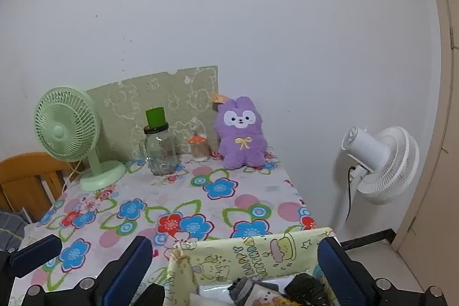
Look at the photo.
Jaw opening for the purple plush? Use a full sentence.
The true width of the purple plush is 117 millimetres.
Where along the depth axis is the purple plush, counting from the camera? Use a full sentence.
The camera is separated from the purple plush by 580 millimetres.
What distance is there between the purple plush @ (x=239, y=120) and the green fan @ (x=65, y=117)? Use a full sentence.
The real-world distance between the purple plush @ (x=239, y=120) and the green fan @ (x=65, y=117) is approximately 467 millimetres.
